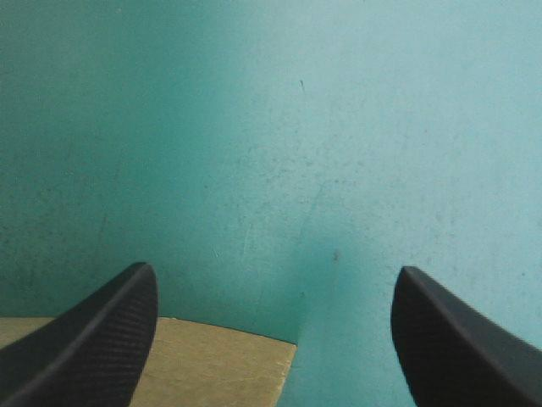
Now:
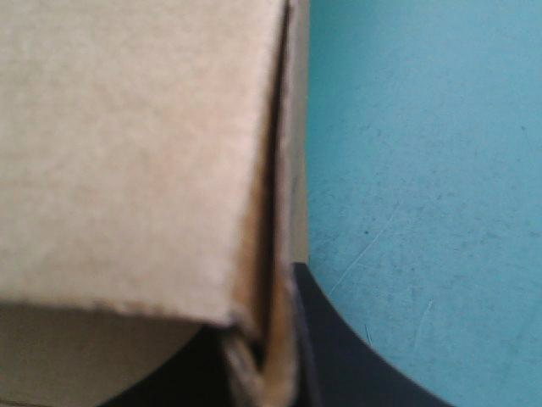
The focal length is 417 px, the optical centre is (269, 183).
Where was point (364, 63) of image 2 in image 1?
[183, 41]
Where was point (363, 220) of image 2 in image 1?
[202, 177]
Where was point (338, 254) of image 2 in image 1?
[190, 206]
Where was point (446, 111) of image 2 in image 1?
[249, 77]
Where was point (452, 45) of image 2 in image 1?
[248, 11]
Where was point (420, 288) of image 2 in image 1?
[243, 216]
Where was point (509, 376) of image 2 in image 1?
[296, 257]
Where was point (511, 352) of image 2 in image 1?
[297, 243]
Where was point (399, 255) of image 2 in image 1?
[228, 197]
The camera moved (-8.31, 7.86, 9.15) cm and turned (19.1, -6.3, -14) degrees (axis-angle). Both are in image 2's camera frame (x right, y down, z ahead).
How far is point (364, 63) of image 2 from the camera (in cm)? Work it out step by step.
Match in image 1: (183, 41)
Lens distortion: small
With the camera's turn undone = (183, 41) rotated by (-19.1, 6.3, 14) degrees = (251, 175)
Shift in x = 251 - 364 = -113 px
Pixels from centre = 251 - 269 = -18 px
Depth = (focal length * move right - pixels from centre * move ahead) / shift = (417 * (-8.31) - (-18) * 9.15) / (-113) = (-3465.27 - (-164.7)) / (-113) = -3300.57 / (-113) = 29.2 cm
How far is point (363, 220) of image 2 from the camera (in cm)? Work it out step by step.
Match in image 1: (202, 177)
Lens distortion: small
With the camera's turn undone = (202, 177) rotated by (-19.1, 6.3, 14) degrees = (232, 307)
Shift in x = 232 - 363 = -131 px
Pixels from centre = 232 - 269 = -37 px
Depth = (focal length * move right - pixels from centre * move ahead) / shift = (417 * (-8.31) - (-37) * 9.15) / (-131) = (-3465.27 - (-338.55)) / (-131) = -3126.72 / (-131) = 23.9 cm
